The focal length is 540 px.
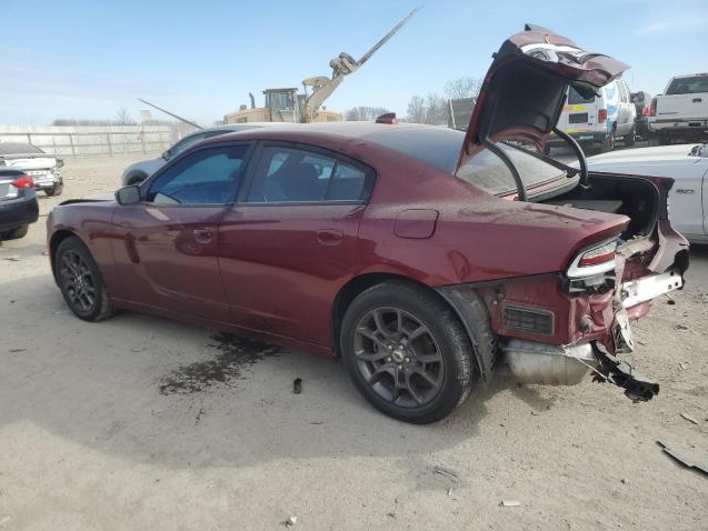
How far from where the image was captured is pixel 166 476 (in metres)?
2.53

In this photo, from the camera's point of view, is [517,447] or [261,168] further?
[261,168]

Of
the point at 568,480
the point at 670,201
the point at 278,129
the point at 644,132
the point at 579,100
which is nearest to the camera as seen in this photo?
the point at 568,480

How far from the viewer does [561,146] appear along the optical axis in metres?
13.9

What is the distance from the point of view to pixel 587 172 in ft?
11.8

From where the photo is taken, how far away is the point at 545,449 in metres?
2.60

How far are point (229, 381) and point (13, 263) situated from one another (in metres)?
4.90

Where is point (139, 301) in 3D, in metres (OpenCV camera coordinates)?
(-1.65, 0.28, 4.15)

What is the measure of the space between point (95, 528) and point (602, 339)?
239 centimetres

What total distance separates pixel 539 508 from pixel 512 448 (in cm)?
41

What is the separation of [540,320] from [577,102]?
42.6ft

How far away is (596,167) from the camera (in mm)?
5611

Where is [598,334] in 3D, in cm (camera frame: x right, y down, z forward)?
(114, 32, 251)

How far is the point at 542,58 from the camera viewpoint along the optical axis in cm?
256

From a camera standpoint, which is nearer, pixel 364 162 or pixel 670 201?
pixel 364 162

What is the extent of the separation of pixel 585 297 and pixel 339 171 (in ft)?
4.74

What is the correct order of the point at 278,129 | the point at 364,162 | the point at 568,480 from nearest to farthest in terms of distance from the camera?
the point at 568,480, the point at 364,162, the point at 278,129

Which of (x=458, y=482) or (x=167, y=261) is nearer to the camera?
(x=458, y=482)

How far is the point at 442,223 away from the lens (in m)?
2.60

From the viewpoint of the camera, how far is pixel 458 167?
2849 millimetres

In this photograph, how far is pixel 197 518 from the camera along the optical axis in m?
2.26

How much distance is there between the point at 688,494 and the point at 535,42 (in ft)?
7.17

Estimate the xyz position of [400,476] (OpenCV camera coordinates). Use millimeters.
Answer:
(214, 965, 2467)
